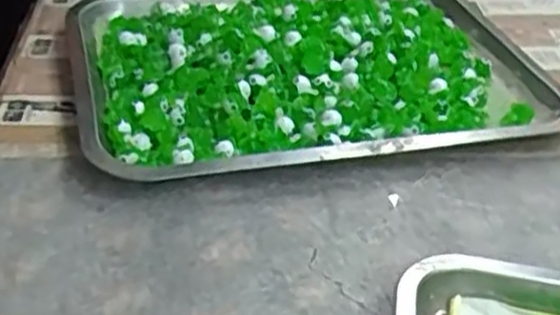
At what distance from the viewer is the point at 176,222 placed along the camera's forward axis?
1.461 feet

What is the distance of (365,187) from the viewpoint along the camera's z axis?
19.22 inches

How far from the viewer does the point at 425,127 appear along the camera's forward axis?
1.696 feet

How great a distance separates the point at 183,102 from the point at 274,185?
0.10 meters

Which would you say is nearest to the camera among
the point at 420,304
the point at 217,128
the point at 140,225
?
the point at 420,304

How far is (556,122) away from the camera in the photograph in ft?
1.74

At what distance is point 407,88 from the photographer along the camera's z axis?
550 mm

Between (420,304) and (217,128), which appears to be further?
(217,128)

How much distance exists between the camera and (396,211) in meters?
0.47

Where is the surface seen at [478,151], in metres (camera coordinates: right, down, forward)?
(0.138, -0.004, 0.524)

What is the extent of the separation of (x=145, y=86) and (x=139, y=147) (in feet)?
0.23

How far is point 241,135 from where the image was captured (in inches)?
19.35

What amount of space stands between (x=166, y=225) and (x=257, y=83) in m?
0.14

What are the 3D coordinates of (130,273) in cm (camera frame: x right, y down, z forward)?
(-8.2, 6.4, 41.6)

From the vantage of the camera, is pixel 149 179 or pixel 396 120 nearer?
pixel 149 179

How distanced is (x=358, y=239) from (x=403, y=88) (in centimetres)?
15.1

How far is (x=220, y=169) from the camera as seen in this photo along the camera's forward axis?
1.545 feet

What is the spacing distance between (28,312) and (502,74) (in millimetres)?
402

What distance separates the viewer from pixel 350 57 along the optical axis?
0.59 meters

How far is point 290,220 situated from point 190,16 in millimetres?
217

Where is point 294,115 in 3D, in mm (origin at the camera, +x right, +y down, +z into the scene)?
(10, -29, 521)

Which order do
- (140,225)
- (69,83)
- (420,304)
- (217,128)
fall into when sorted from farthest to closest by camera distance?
(69,83) > (217,128) > (140,225) > (420,304)
